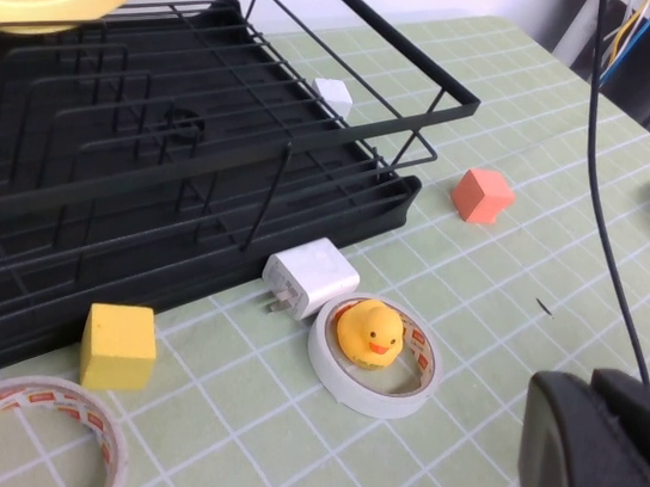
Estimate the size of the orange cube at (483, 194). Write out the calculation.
Physical span ≈ 5.7 cm
Opposite edges: (462, 218), (501, 175)
Span in pixels = sqrt((501 - 462)^2 + (218 - 175)^2) = 58 px
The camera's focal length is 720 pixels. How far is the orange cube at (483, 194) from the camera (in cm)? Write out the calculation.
Distance from the camera = focal length * physical span / span in pixels = 720 * 5.7 / 58 = 70.8 cm
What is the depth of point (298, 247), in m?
0.54
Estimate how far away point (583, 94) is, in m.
0.99
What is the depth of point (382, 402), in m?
0.47
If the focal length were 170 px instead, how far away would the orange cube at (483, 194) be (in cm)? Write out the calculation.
Distance from the camera = focal length * physical span / span in pixels = 170 * 5.7 / 58 = 16.7 cm
